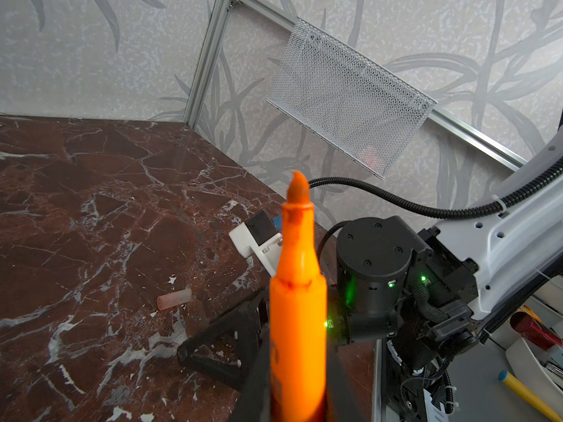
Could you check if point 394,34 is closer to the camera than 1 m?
yes
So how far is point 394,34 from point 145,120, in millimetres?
648 mm
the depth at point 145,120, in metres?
0.637 m
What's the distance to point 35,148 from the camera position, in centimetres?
39.6 cm
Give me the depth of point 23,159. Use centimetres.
37.0 cm
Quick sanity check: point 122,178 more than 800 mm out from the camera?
no
